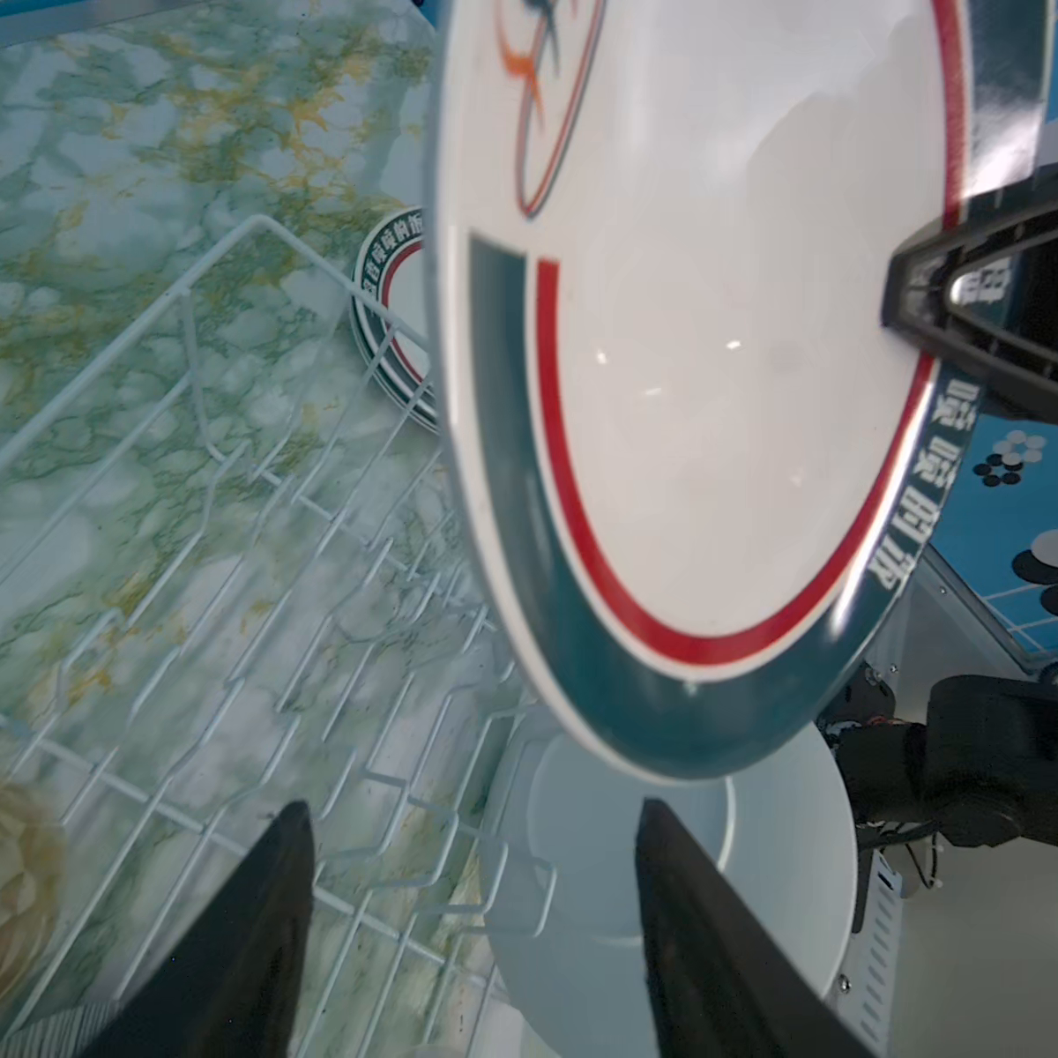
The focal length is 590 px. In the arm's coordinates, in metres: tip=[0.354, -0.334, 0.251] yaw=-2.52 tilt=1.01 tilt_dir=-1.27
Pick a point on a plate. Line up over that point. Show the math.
Plate: at (709, 443)
Where the gripper would land: (244, 820)
Gap right in the picture: about 0.038 m
Gap up in the picture: about 0.062 m
Picture right, in the arm's axes = (cos(yaw), sin(yaw)) = (cos(-2.52), sin(-2.52)) = (-0.813, -0.582)
Picture up, in the arm's axes = (-sin(yaw), cos(yaw)) = (0.582, -0.813)
Move = gap right * picture right + gap up * picture up = 0.038 * (-0.813, -0.582) + 0.062 * (0.582, -0.813) = (0.005, -0.073) m
New position = tip + move = (0.354, -0.334) + (0.005, -0.073) = (0.359, -0.407) m
Length of the move = sqrt(0.005^2 + (-0.073)^2) = 0.073 m
Already lined up (within 0.02 m)? 0.073 >= 0.02, so no
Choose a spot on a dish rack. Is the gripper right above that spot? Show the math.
Dish rack: at (174, 622)
Where the gripper would land: (244, 820)
Gap right in the picture: about -0.047 m
Gap up in the picture: about 0.082 m
Picture right, in the arm's axes = (cos(yaw), sin(yaw)) = (cos(-2.52), sin(-2.52)) = (-0.813, -0.582)
Picture up, in the arm's axes = (-sin(yaw), cos(yaw)) = (0.582, -0.813)
Move = gap right * picture right + gap up * picture up = -0.047 * (-0.813, -0.582) + 0.082 * (0.582, -0.813) = (0.086, -0.039) m
New position = tip + move = (0.354, -0.334) + (0.086, -0.039) = (0.440, -0.373) m
Length of the move = sqrt(0.086^2 + (-0.039)^2) = 0.094 m
Lined up (within 0.02 m)? 0.094 >= 0.02, so no
